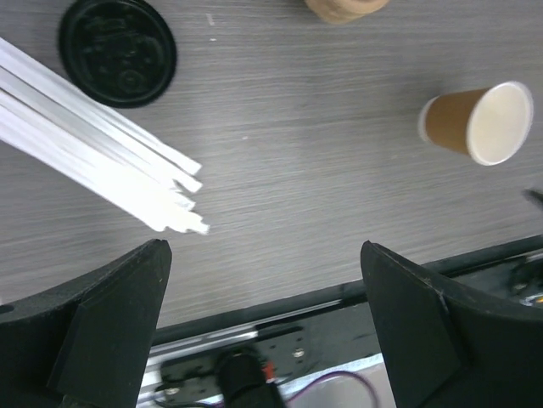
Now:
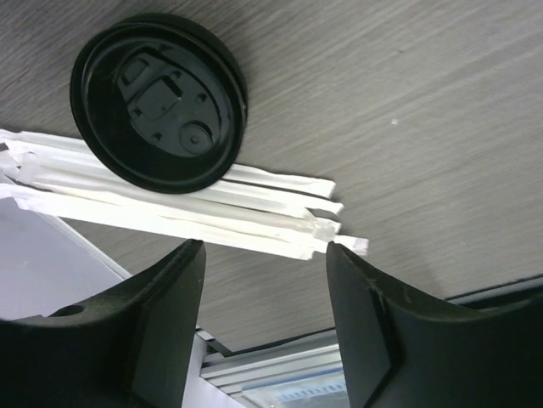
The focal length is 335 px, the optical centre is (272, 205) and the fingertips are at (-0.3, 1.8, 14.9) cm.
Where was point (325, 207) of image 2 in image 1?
[187, 185]
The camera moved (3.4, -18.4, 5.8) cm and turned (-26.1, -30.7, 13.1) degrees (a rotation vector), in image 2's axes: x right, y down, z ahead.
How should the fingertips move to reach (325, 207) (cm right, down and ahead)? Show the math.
Match in image 1: (187, 185)
Lens distortion: small
With the camera's turn undone = (187, 185) rotated by (26.1, 30.7, -13.1) degrees = (351, 13)
Disparity in y = 13 - 207 = -194 px
Pixels from centre = 13 - 205 = -192 px
Depth = (focal length * move down - pixels from centre * move ahead) / disparity = (335 * (-18.4) - (-192) * 5.8) / (-194) = (-6164 - (-1113.6)) / (-194) = -5050.4 / (-194) = 26.0 cm
Right of the camera = (x - centre x) * depth / focal length = (325 - 272) * 26.0 / 335 = 4.1 cm
Down from the camera = (y - centre y) * depth / focal length = (207 - 205) * 26.0 / 335 = 0.2 cm
Offset = (right, down, depth) - fingertips = (4.1, 0.2, 26.0) - (-0.3, 1.8, 14.9) = (4.4, -1.6, 11.1) cm
Between the fingers? no
